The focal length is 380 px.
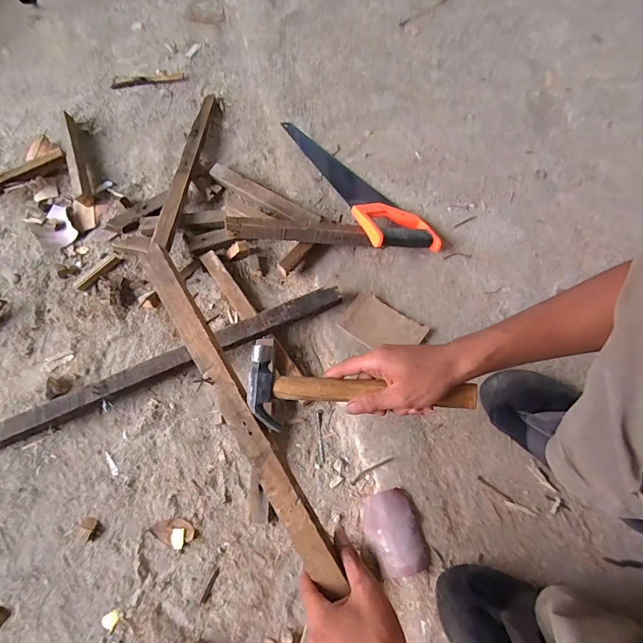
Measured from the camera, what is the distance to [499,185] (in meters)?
0.73

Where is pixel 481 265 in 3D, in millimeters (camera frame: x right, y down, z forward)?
(281, -98, 666)

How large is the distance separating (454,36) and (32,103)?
1045mm

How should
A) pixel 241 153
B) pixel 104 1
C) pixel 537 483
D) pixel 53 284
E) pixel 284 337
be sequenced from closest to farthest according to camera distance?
pixel 537 483, pixel 284 337, pixel 53 284, pixel 241 153, pixel 104 1

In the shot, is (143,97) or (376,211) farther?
(143,97)

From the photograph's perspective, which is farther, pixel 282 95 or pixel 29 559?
pixel 282 95

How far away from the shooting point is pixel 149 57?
0.96m

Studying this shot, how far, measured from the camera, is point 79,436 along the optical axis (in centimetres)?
59.9

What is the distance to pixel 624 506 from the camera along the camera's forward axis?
1.335 feet

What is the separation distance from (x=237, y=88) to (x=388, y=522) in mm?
965

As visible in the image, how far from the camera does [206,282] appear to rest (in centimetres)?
69.5

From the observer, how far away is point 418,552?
1.605 feet

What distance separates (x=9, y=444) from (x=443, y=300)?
0.73m

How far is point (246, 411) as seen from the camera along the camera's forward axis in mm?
423

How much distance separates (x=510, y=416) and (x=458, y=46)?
89.2cm

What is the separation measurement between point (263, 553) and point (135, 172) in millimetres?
770

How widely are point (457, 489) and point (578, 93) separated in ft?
2.80

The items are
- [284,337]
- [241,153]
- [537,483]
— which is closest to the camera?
[537,483]

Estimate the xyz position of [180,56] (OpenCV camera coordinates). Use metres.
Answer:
(-0.357, -0.670, 0.962)

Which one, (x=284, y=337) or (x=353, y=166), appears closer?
(x=284, y=337)

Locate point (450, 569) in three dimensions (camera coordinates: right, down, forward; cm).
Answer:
(16.3, 31.4, 48.1)

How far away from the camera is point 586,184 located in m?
0.72

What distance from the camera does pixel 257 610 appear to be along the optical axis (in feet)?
1.63
